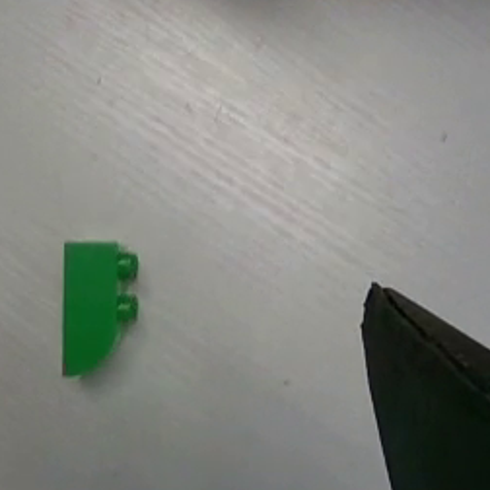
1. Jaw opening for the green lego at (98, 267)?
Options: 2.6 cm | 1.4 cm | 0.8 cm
2.6 cm
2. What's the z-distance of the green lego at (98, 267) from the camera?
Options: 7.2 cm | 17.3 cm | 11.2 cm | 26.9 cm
26.9 cm
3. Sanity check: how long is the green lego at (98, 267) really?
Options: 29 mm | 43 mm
43 mm
